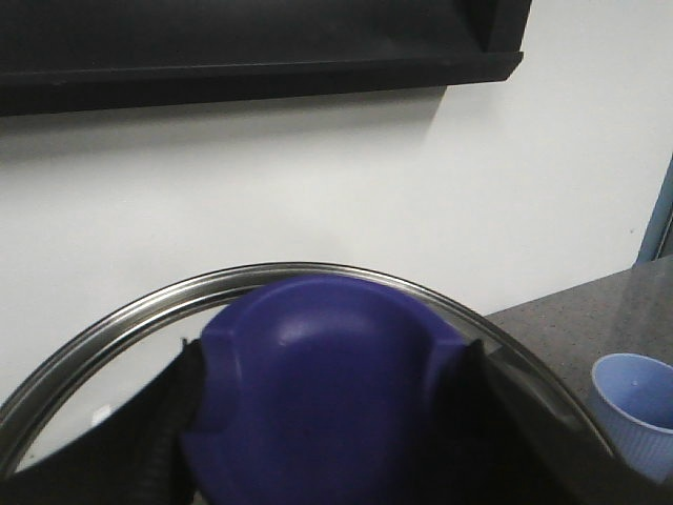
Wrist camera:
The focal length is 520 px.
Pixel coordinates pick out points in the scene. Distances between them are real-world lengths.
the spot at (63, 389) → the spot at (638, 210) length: 74.4 centimetres
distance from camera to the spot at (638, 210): 70.9 centimetres
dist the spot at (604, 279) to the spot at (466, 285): 25.3 centimetres
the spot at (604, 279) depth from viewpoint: 72.6 centimetres
